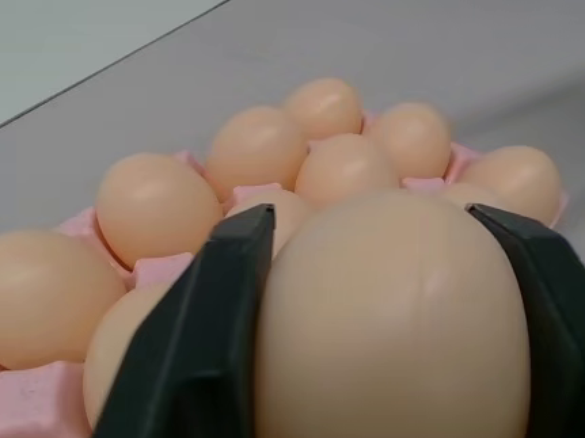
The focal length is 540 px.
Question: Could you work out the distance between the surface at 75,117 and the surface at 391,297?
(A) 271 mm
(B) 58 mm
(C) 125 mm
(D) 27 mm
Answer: A

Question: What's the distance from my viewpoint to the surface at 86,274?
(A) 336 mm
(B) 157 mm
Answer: B

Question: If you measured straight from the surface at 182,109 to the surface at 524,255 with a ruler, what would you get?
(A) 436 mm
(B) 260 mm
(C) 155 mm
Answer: B

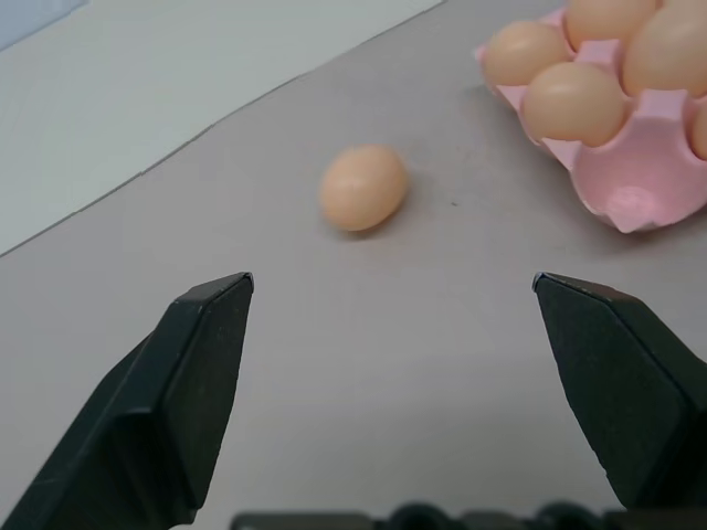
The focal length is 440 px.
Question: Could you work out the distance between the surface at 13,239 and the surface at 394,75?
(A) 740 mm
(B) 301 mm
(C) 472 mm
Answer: B

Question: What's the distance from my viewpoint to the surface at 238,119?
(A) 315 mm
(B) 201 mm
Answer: A

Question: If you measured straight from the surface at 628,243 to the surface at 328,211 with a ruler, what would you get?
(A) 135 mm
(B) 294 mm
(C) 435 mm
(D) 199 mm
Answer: A

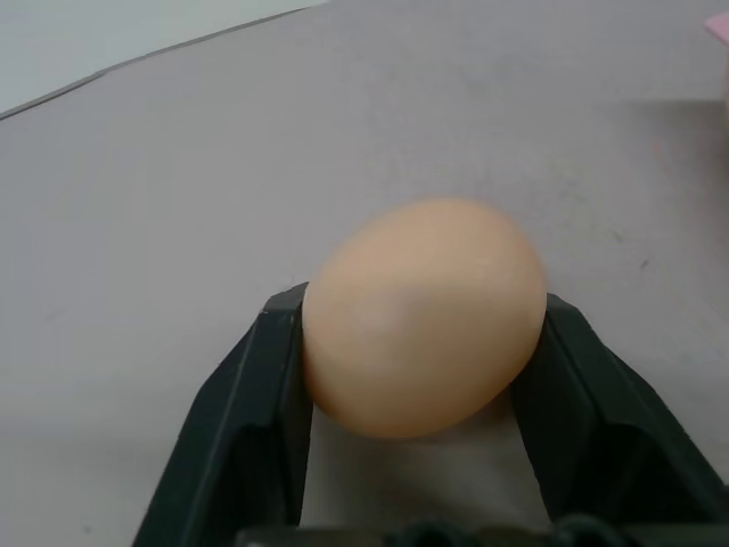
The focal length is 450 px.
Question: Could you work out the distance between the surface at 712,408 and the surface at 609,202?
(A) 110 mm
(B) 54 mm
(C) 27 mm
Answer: B

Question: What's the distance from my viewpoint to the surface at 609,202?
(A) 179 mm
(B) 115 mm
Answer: B

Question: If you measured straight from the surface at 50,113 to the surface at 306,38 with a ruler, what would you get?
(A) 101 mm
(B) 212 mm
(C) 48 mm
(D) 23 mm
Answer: A

